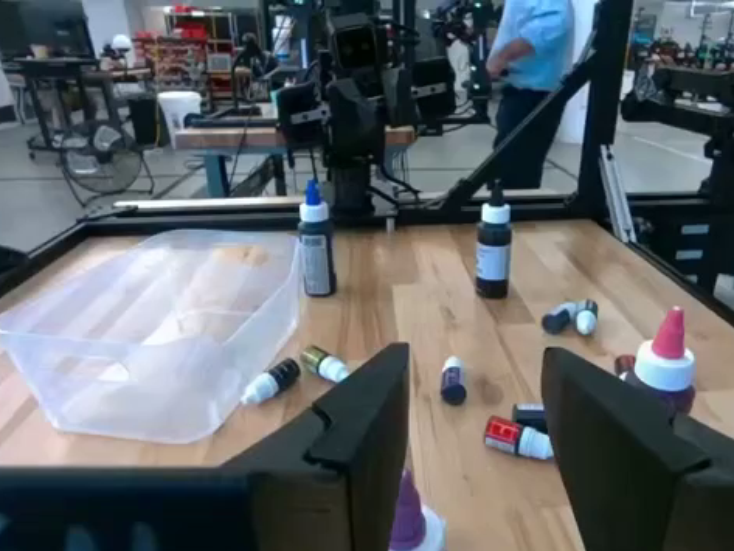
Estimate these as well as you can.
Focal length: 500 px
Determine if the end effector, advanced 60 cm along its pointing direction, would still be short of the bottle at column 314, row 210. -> No.
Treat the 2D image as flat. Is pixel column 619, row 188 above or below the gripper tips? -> Pixel column 619, row 188 appears above the gripper tips in the 2D image.
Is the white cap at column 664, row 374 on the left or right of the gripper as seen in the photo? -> Pretty sure it's right.
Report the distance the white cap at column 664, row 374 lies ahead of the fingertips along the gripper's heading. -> Estimated 13.2 cm.
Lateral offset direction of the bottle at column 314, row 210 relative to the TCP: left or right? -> Going by the photo, left.
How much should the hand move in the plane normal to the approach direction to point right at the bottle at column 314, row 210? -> Move 13.6 cm to the left and 4.6 cm down.
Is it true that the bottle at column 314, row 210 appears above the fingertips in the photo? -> Yes.
